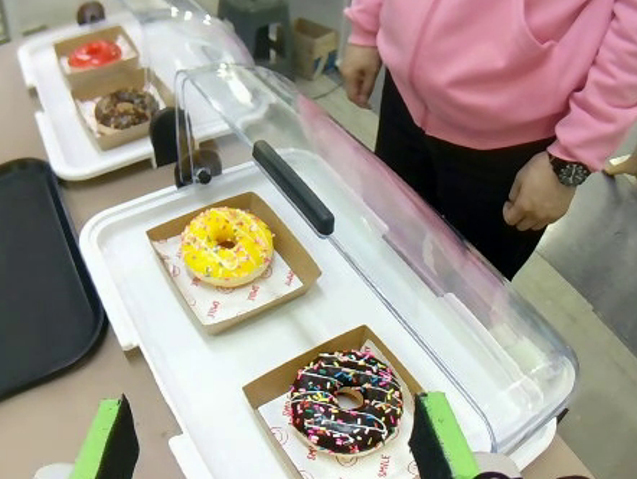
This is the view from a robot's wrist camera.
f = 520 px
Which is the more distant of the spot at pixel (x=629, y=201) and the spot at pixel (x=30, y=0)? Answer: spot at pixel (x=30, y=0)
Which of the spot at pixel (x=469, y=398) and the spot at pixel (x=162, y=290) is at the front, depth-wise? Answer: spot at pixel (x=469, y=398)
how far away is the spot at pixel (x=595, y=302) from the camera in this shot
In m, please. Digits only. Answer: 1.640
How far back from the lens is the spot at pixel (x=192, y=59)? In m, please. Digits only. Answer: 0.529
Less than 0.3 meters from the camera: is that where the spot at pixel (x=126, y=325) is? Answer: Nope.
